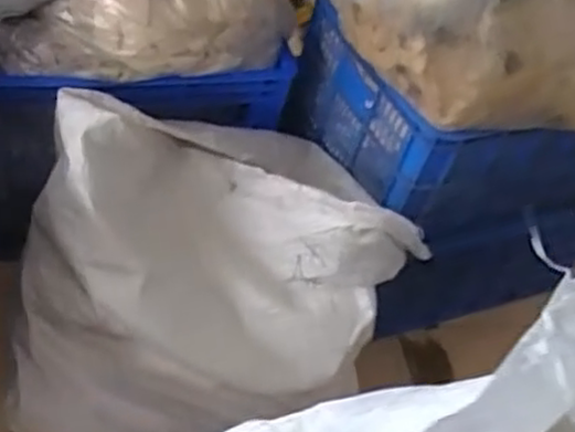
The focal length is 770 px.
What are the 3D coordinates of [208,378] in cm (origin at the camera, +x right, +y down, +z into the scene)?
(-11.2, 22.0, 106.8)

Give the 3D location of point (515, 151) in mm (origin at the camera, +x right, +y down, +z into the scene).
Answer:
(343, -102, 1247)

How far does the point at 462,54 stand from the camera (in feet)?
3.511

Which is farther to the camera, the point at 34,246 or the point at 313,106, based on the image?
the point at 313,106

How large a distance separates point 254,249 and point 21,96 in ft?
1.424

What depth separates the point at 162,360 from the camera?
42.22 inches

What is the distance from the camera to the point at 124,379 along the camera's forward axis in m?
1.102

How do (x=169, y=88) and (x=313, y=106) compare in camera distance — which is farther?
(x=313, y=106)

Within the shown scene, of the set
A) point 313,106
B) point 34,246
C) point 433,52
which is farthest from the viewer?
point 313,106

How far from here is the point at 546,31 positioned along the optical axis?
1123 millimetres

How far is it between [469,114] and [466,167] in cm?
13.0

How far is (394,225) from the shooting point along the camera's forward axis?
1097mm

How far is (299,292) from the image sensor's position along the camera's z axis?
118.0 centimetres

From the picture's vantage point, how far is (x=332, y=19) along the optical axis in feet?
4.175

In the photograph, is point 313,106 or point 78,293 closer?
point 78,293

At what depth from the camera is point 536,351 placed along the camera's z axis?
15.15 inches

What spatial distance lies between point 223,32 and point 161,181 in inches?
9.46

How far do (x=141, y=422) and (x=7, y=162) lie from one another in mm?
486

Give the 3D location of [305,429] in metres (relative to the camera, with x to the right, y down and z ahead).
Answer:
(0.008, 0.127, 0.481)

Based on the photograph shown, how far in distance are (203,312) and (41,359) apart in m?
0.265

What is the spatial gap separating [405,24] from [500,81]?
0.148m

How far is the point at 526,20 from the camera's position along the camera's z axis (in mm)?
1122

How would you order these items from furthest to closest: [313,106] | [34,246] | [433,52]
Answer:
[313,106]
[34,246]
[433,52]
